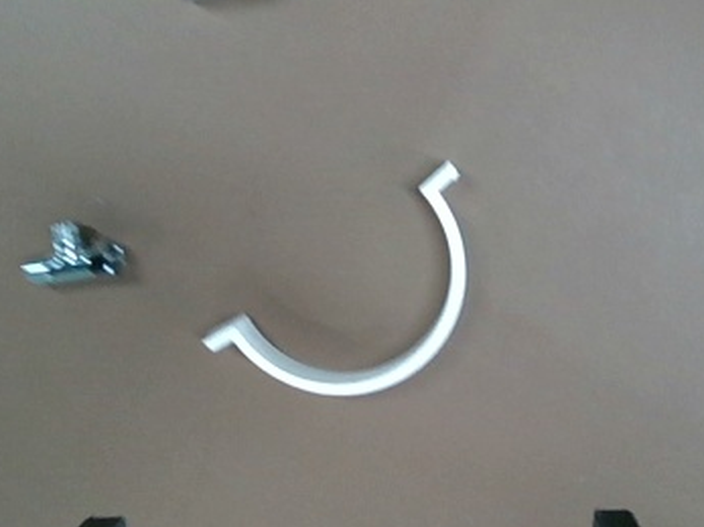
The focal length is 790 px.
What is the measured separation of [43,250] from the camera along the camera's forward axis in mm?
537

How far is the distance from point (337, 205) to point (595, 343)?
0.628 feet

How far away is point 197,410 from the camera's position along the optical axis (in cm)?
54.3

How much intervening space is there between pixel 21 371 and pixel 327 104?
0.903 ft

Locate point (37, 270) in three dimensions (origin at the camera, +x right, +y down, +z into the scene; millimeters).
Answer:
(-201, 4, 520)

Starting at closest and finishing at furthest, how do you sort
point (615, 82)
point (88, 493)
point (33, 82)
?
point (615, 82), point (33, 82), point (88, 493)

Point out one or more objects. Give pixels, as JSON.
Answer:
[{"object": "half ring", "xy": [459, 274]}]

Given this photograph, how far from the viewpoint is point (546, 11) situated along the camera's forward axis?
479 millimetres

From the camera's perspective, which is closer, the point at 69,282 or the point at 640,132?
the point at 640,132

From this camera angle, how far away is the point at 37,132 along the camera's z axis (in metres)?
0.524

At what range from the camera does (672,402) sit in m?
0.509

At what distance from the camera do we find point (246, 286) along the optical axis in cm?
52.6

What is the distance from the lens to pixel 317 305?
523mm

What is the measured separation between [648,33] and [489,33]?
0.326ft

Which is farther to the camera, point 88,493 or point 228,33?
point 88,493

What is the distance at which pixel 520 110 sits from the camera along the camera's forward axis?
49.0 cm

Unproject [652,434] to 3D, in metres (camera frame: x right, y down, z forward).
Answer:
(0.200, 0.114, 0.514)

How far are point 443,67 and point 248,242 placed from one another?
0.554 feet
